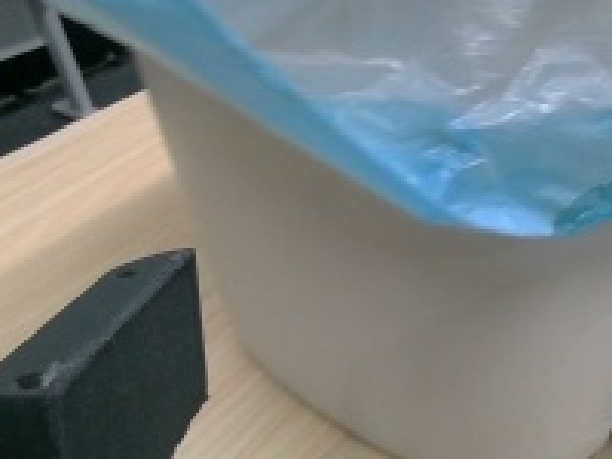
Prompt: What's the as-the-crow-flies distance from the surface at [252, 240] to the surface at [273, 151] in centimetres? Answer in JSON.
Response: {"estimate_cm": 4.8}

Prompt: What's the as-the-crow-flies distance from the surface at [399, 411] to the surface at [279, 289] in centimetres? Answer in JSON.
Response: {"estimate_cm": 5.5}

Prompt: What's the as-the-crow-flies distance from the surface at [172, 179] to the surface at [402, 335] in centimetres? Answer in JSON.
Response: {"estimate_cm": 26.3}

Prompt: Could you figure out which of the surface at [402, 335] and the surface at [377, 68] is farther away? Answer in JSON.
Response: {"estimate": "surface at [402, 335]"}

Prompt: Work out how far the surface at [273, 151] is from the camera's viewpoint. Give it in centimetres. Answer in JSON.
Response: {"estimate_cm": 17.2}

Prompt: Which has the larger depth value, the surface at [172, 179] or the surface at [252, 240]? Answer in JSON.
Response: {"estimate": "surface at [172, 179]"}

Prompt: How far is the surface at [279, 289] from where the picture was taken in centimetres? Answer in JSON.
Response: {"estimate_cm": 21.8}

